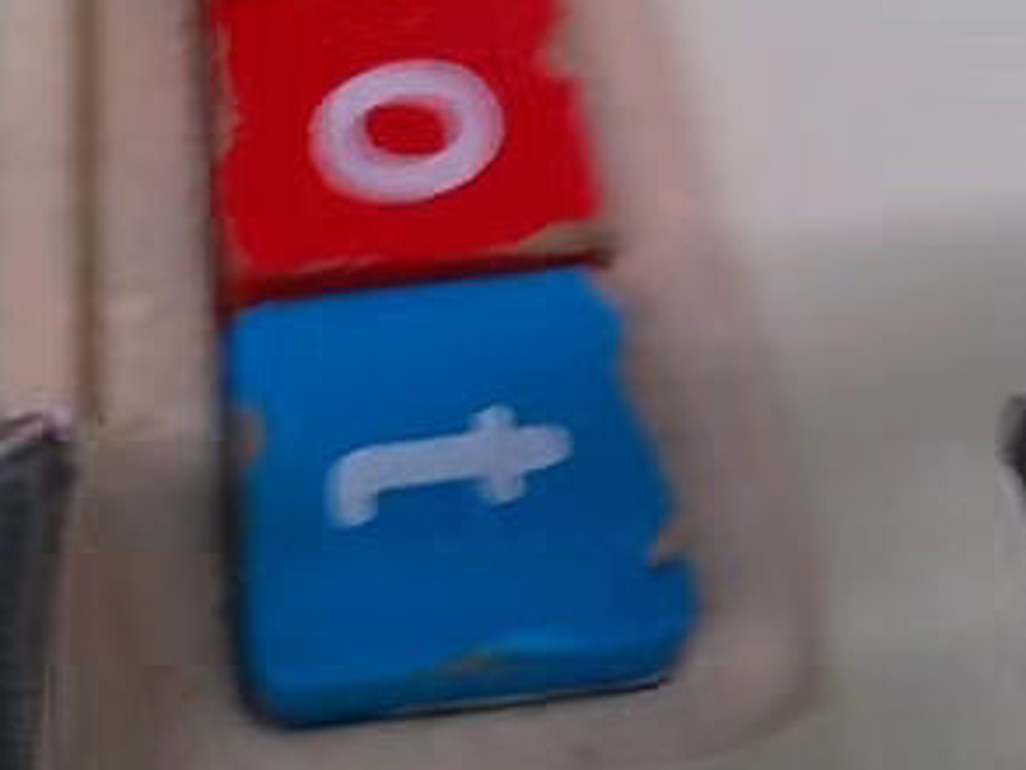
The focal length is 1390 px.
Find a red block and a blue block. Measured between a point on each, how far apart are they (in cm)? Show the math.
Red block: at (400, 124), depth ≈ 11.6 cm
Blue block: at (453, 498), depth ≈ 10.1 cm
Difference across the image ≈ 3.0 cm
Depth difference = 11.6 − 10.1 = 1.5 cm
Total distance = √(difference across the image² + depth difference²) = √(3.0² + 1.5²) = 3.4 cm
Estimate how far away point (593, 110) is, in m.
0.125
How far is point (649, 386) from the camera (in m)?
0.108
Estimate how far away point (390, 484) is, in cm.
10.2
